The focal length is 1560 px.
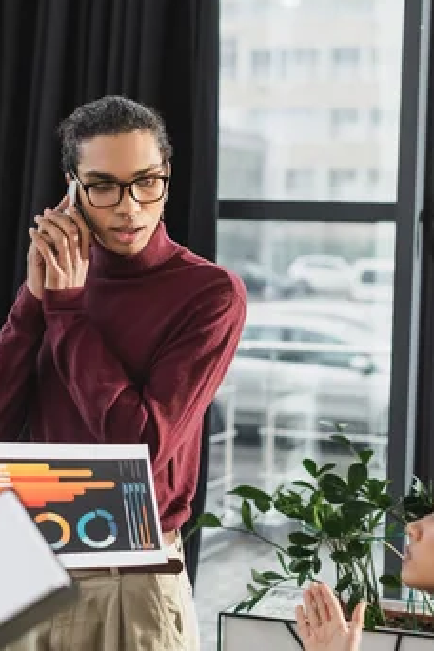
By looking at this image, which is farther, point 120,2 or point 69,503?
point 120,2

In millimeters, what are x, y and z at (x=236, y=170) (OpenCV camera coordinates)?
(47, -368, 3729)

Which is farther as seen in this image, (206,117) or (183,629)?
(206,117)

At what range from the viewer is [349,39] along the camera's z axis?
3614 mm

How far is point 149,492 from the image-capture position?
97.3 inches

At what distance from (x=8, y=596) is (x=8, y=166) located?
7.58ft

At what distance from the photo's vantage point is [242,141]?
3.73 meters

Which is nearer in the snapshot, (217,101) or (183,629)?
(183,629)

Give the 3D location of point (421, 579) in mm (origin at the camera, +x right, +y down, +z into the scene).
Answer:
(246, 306, 1880)

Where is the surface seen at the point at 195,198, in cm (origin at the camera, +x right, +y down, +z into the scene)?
(-5, -28, 351)

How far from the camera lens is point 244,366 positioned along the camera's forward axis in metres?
3.74

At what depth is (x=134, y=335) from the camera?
2.66 meters

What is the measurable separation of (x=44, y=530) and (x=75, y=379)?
0.28 m

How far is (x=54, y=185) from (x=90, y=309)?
3.01ft

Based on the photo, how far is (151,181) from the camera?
2.63 meters

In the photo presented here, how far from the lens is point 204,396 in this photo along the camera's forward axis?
2.65 metres

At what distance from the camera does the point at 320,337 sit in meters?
3.68

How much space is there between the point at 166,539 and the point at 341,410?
1.09m

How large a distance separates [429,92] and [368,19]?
0.23 meters

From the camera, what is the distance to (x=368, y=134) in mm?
3616

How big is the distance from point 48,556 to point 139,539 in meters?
1.05
